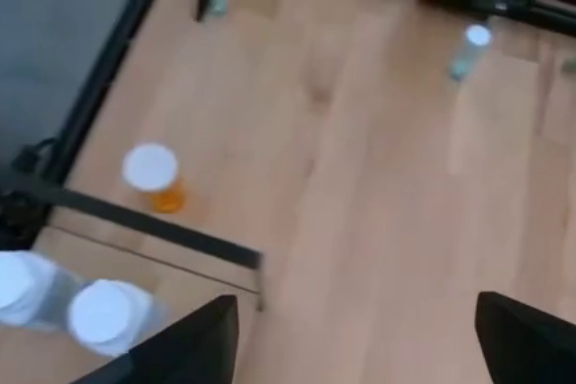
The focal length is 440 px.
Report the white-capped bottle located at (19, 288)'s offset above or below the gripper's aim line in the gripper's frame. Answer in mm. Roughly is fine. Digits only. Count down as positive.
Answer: 73
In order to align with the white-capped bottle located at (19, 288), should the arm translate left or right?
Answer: left
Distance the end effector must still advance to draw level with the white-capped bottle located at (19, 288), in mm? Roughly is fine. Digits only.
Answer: 154
